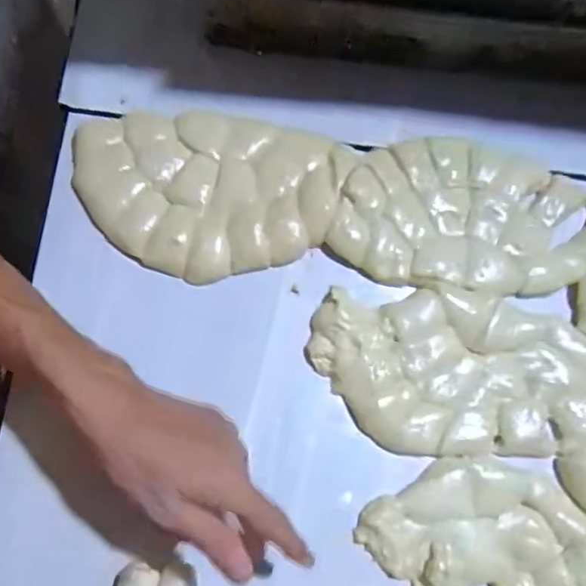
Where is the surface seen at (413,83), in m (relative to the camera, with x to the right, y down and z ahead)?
(0.103, -0.178, 0.535)

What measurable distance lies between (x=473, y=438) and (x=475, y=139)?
246mm

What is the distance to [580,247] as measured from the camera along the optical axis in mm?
474

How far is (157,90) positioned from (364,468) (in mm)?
351

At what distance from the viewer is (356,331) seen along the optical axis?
0.42 metres

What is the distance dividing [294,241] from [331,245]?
33 mm

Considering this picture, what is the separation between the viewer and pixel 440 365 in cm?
42.4

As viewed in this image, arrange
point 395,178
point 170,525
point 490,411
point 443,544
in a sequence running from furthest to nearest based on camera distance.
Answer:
point 395,178 > point 490,411 > point 443,544 > point 170,525

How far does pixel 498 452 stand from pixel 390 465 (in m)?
0.08

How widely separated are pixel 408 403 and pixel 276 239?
163 millimetres

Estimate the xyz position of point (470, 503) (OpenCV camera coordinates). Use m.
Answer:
(0.130, 0.156, 0.390)

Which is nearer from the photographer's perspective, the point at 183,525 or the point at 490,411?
the point at 183,525

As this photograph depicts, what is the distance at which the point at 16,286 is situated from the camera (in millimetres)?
313

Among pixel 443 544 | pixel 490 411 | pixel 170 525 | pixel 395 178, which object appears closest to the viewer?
pixel 170 525

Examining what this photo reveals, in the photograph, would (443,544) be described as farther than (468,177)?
No

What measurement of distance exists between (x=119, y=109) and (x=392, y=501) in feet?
1.27

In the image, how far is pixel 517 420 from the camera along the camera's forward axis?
417 millimetres

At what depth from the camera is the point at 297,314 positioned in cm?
43.6

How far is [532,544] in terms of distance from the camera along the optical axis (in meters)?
0.38

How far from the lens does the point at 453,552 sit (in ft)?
1.23

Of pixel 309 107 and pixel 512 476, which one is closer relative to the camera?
pixel 512 476

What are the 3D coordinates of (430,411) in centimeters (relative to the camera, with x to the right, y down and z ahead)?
(10.3, 9.2, 41.2)

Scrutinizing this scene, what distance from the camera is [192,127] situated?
0.47 meters
